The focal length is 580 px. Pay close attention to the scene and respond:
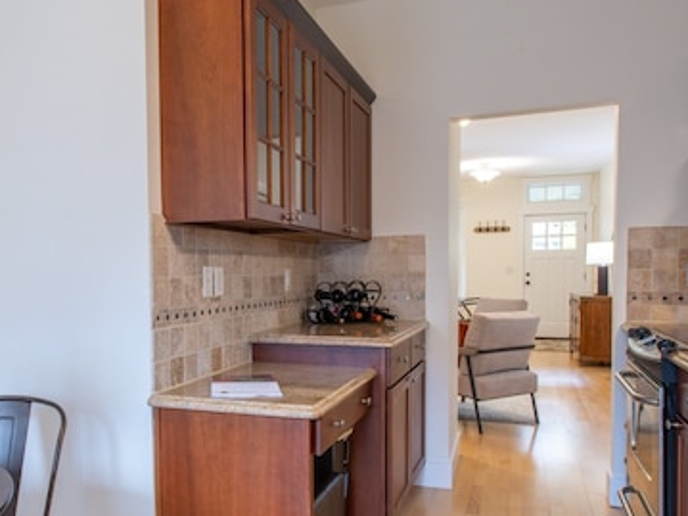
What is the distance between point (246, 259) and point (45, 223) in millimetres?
858

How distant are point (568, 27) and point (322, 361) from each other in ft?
7.06

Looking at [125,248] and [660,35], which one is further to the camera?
[660,35]

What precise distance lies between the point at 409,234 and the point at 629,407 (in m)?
1.36

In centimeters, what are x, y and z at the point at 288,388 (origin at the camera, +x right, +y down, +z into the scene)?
(-19, 45, 194)

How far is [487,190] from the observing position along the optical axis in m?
9.09

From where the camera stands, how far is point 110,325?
1.88m

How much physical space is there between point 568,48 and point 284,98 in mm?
1743

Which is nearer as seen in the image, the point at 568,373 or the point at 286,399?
the point at 286,399

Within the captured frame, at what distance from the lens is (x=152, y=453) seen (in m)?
1.85

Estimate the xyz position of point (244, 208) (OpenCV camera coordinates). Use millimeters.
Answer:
(-333, -161, 1879)

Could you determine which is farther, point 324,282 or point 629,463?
point 324,282

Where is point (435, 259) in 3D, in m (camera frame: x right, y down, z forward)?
(0.50, 0.02, 3.24)

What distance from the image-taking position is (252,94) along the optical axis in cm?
190

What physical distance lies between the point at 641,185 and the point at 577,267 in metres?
6.06

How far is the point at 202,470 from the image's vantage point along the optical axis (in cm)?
179

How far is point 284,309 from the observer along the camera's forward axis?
2.97m

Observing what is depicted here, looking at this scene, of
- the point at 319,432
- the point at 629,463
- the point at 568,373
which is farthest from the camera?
the point at 568,373

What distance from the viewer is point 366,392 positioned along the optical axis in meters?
2.29

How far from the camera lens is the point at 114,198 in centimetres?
188

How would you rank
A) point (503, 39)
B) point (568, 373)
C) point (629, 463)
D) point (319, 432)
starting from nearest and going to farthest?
point (319, 432) < point (629, 463) < point (503, 39) < point (568, 373)

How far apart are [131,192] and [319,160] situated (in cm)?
91

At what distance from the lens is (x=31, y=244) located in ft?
6.48
